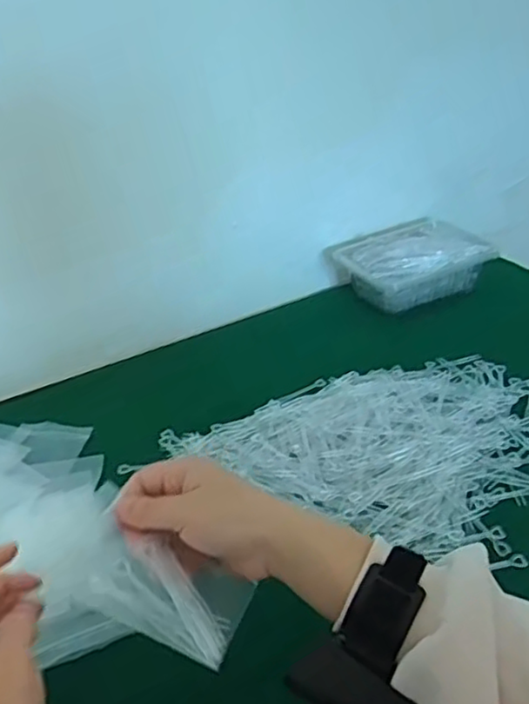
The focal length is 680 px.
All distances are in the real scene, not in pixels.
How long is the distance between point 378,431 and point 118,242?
0.467m

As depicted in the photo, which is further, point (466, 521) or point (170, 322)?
point (170, 322)

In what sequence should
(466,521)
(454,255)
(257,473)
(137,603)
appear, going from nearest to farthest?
1. (137,603)
2. (466,521)
3. (257,473)
4. (454,255)

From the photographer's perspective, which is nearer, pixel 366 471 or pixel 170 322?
pixel 366 471

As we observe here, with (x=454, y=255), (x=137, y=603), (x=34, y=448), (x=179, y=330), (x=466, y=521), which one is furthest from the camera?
(x=179, y=330)

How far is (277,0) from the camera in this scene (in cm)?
92.3

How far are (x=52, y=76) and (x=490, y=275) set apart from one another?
58.7 centimetres

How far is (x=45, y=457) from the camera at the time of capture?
2.111ft

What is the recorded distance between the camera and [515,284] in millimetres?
842

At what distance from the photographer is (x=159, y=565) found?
0.409 metres

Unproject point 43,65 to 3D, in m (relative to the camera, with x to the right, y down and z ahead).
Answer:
(-0.259, -0.337, 0.834)

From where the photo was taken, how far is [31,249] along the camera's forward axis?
89.8 cm

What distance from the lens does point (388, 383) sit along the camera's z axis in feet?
2.185

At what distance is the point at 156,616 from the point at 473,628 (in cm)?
17.5

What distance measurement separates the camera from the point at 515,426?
0.617m

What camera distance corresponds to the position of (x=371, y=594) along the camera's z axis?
0.376 meters

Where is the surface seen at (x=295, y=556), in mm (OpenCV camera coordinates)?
(18, 121, 392)

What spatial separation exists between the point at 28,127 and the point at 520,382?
65.5 cm

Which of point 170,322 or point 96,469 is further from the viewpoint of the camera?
point 170,322

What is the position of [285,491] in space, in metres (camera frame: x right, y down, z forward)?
(0.018, 0.120, 0.572)

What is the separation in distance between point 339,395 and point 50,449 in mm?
284

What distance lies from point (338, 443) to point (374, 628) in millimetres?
244

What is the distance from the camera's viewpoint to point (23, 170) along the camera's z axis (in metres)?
0.875
